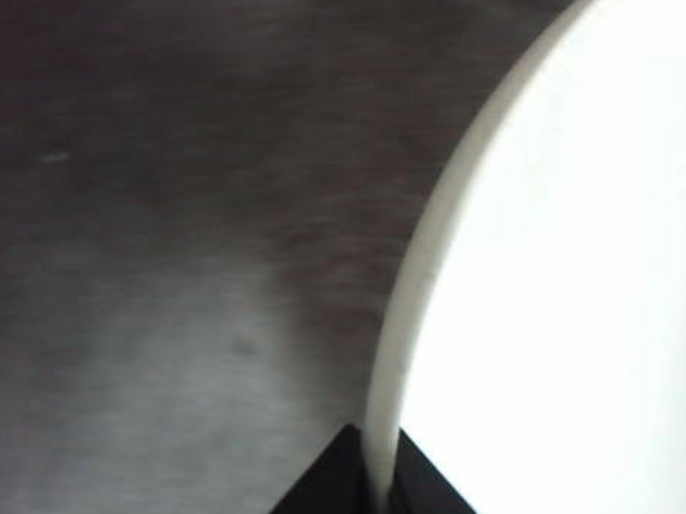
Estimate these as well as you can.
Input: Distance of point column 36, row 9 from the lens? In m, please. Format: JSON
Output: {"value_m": 0.137}
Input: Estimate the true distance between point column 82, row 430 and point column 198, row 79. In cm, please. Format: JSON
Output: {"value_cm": 8.3}
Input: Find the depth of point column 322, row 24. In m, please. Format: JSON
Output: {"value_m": 0.165}
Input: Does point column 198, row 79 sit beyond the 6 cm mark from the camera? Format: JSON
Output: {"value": true}
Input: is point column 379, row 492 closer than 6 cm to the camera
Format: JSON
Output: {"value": false}
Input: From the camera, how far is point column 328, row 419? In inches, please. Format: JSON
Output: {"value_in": 7.3}
